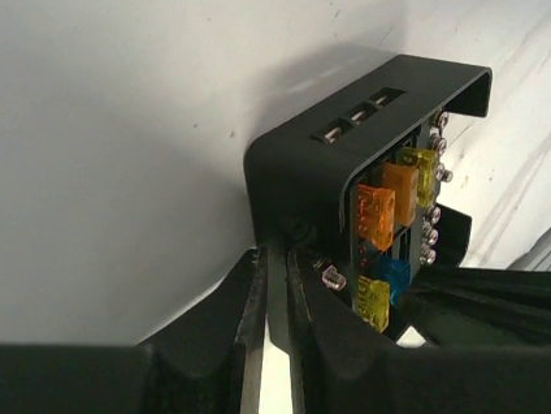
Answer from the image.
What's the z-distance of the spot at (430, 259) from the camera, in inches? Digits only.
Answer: 7.6
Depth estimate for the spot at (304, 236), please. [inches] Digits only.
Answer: 5.3
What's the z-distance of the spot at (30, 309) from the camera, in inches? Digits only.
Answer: 4.0
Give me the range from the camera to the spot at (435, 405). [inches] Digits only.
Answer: 1.3
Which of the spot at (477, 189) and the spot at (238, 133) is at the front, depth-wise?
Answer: spot at (238, 133)
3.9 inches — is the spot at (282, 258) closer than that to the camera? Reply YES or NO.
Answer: NO
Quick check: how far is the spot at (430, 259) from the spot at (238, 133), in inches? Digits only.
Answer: 4.0
